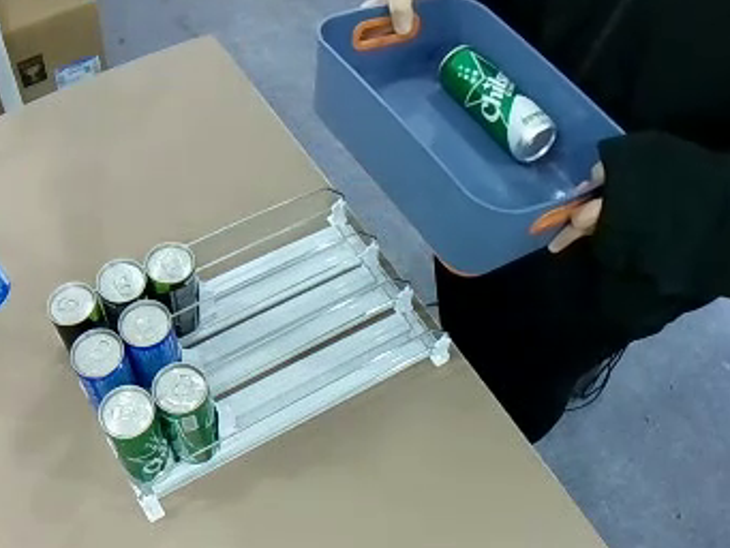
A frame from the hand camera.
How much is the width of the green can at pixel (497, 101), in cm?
about 5.3 centimeters
